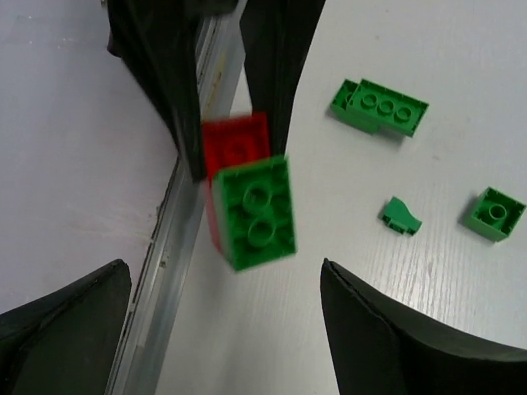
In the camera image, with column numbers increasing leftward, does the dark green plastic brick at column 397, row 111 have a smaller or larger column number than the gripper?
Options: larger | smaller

smaller

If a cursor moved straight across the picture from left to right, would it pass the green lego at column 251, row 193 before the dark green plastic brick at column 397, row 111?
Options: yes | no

yes

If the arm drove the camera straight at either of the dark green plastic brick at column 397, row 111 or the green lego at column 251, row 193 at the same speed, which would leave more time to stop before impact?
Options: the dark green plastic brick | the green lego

the dark green plastic brick

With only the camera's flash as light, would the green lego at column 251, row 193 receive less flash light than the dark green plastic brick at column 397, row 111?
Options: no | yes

no

